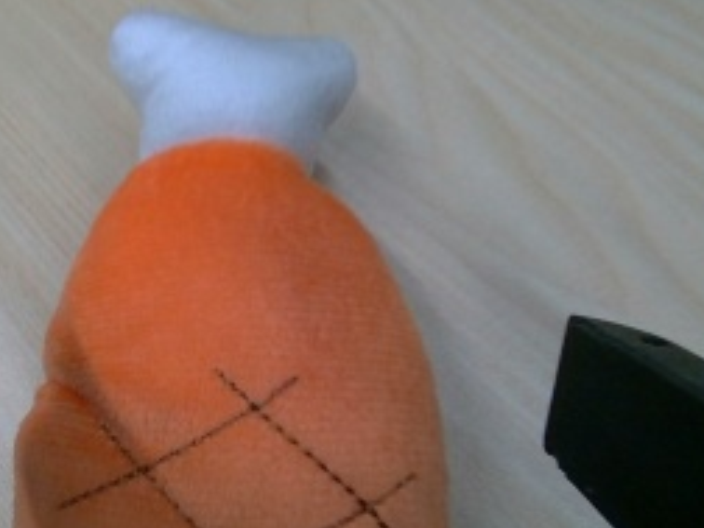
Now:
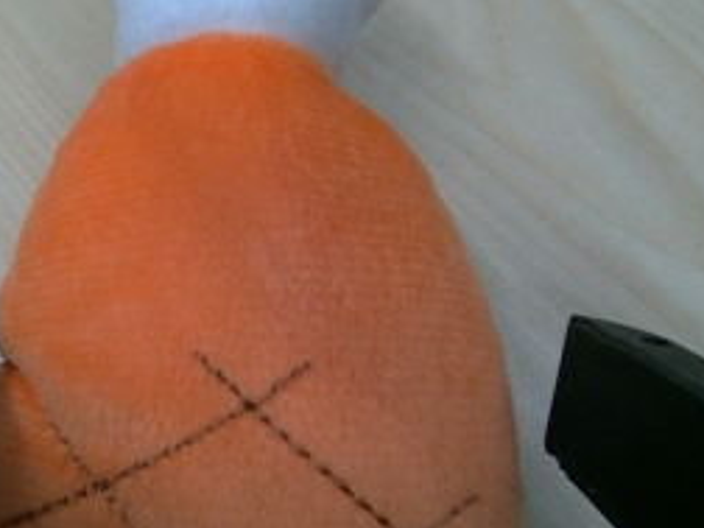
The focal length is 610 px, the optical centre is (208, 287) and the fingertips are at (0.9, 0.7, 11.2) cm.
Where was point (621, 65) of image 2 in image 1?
[529, 143]
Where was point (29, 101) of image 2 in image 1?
[53, 184]
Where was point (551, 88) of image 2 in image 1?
[474, 162]
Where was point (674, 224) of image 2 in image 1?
[577, 270]
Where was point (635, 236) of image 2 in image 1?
[546, 280]
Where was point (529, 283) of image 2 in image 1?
[460, 320]
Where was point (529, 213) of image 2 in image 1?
[459, 264]
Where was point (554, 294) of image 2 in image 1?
[481, 328]
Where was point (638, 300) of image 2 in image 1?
[549, 333]
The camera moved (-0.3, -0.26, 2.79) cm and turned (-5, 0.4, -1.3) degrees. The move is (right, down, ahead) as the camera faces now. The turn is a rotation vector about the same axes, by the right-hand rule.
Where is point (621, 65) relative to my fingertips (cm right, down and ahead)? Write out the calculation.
Same point in image 1: (529, 143)
Lens distortion: small
With the camera's turn undone = (529, 143) rotated by (5, -0.4, 1.3) degrees = (535, 94)
Shift in x = 535 − 621 = -86 px
Pixels from centre = 535 − 208 = 327 px
Depth = (focal length × move right − pixels from centre × move ahead) ÷ shift = (610 × (-0.3) − 327 × 2.79) ÷ (-86) = (-183 − 912.33) ÷ (-86) = -1095.33 ÷ (-86) = 12.7 cm
Right of the camera = (x − centre x) × depth ÷ focal length = (621 − 208) × 12.7 ÷ 610 = 8.6 cm
Down from the camera = (y − centre y) × depth ÷ focal length = (65 − 287) × 12.7 ÷ 610 = -4.6 cm
Offset = (right, down, depth) − fingertips = (8.6, -4.6, 12.7) − (0.9, 0.7, 11.2) = (7.7, -5.3, 1.5) cm
Between the fingers? no
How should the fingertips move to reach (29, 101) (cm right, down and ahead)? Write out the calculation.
Same point in image 1: (53, 184)
Lens distortion: small
With the camera's turn undone = (53, 184) rotated by (5, -0.4, 1.3) degrees = (48, 124)
Shift in y = 124 − 101 = 23 px
Pixels from centre = 124 − 287 = -163 px
Depth = (focal length × move down − pixels from centre × move ahead) ÷ shift = (610 × (-0.26) − (-163) × 2.79) ÷ 23 = (-158.6 − (-454.77)) ÷ 23 = 296.17 ÷ 23 = 12.9 cm
Right of the camera = (x − centre x) × depth ÷ focal length = (29 − 208) × 12.9 ÷ 610 = -3.8 cm
Down from the camera = (y − centre y) × depth ÷ focal length = (101 − 287) × 12.9 ÷ 610 = -3.9 cm
Offset = (right, down, depth) − fingertips = (-3.8, -3.9, 12.9) − (0.9, 0.7, 11.2) = (-4.7, -4.6, 1.7) cm
Between the fingers? no
